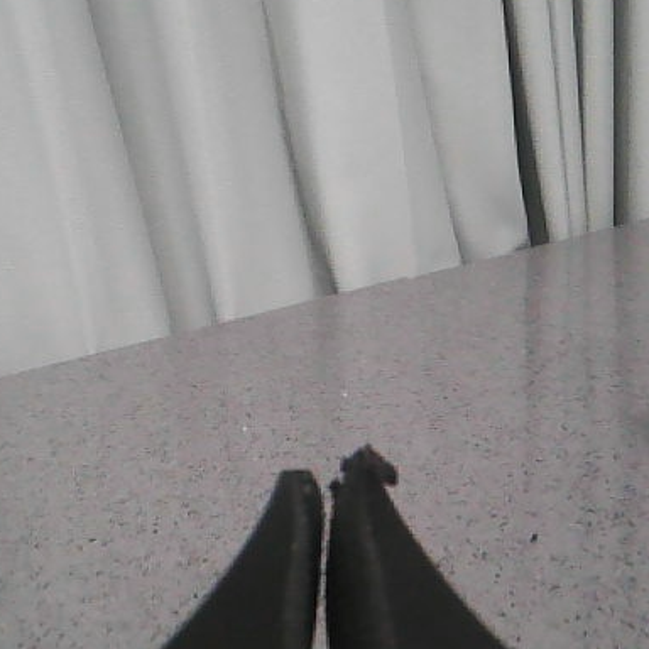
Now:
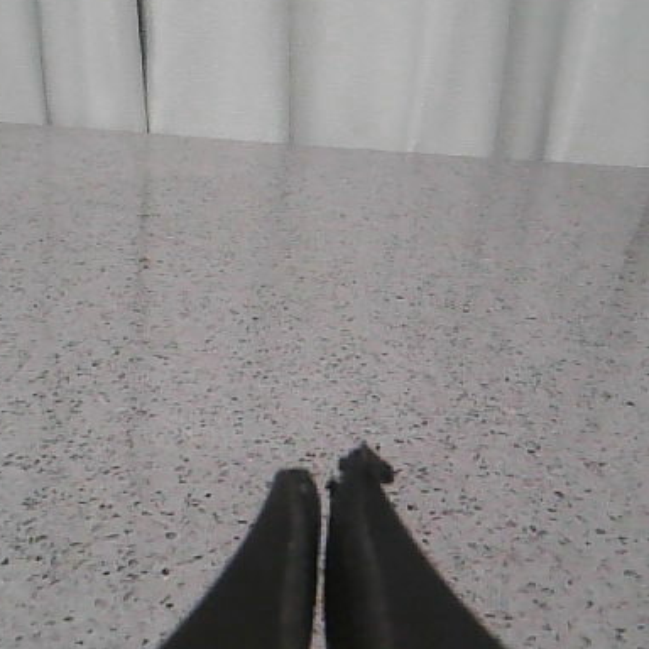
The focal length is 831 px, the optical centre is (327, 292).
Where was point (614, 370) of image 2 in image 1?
hidden
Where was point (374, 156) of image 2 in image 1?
[55, 365]
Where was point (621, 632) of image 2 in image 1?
out of view
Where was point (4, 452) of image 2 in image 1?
out of view
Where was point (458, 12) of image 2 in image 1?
[94, 219]
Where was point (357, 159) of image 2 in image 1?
[38, 376]
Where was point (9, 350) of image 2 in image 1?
out of view
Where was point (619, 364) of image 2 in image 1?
hidden
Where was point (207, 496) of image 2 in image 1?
out of view
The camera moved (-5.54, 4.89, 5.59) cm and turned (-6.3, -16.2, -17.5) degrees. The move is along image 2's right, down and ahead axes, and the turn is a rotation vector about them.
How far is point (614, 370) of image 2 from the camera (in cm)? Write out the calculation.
Match in image 1: hidden, so can't triangulate
Estimated depth ~ 34.7 cm
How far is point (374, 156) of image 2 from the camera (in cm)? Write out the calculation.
Match in image 1: (55, 365)
Lens distortion: small
With the camera's turn undone = (55, 365) rotated by (6.3, 16.2, 17.5) degrees = (301, 227)
Disparity in x = 301 - 374 = -73 px
Pixels from centre = 301 - 327 = -26 px
Depth = (focal length * move right - pixels from centre * move ahead) / disparity = (831 * (-5.54) - (-26) * 5.59) / (-73) = (-4603.74 - (-145.34)) / (-73) = -4458.4 / (-73) = 61.1 cm
